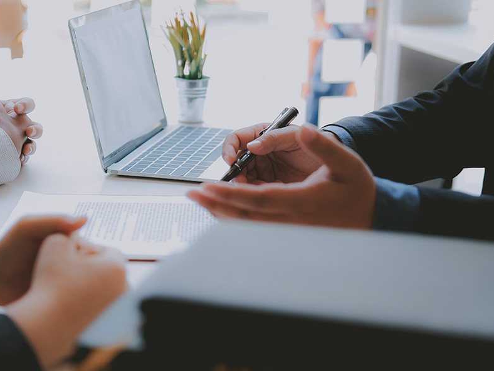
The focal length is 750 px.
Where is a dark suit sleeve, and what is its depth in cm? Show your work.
Position in the image: (430, 127)
Edge pixels: (366, 161), (491, 94)
Size in pixels = sqrt((491 - 366)**2 + (161 - 94)**2) = 142 px
True size ~ 21.3 cm
Distance from the camera = focal length * true size / size in pixels = 750 * 21.3 / 142 = 112.5 cm
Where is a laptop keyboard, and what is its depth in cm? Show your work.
Position in the image: (181, 152)
Edge pixels: (122, 169), (229, 132)
Size in pixels = sqrt((229 - 122)**2 + (169 - 132)**2) = 113 px
True size ~ 17.0 cm
Distance from the camera = focal length * true size / size in pixels = 750 * 17.0 / 113 = 112.8 cm
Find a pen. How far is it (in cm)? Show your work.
Position in the image: (249, 154)
Edge pixels: (223, 181), (294, 107)
Size in pixels = sqrt((294 - 223)**2 + (181 - 107)**2) = 103 px
True size ~ 13.2 cm
Distance from the camera = focal length * true size / size in pixels = 750 * 13.2 / 103 = 96.1 cm
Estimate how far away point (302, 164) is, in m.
0.99
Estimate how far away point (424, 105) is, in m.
1.14
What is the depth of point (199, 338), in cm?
52.0
